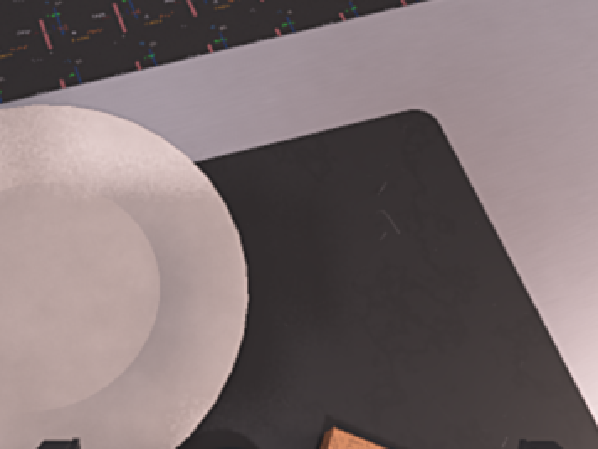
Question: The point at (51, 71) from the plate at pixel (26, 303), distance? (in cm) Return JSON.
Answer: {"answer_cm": 124.7}

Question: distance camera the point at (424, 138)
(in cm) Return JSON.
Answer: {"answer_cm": 52.6}

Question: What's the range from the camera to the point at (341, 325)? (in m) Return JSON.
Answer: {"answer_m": 0.454}

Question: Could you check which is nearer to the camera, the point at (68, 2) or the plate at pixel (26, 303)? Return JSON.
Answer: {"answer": "plate at pixel (26, 303)"}

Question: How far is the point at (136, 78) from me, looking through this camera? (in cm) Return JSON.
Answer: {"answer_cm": 50.1}

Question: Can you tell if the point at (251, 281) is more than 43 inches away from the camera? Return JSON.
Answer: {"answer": false}

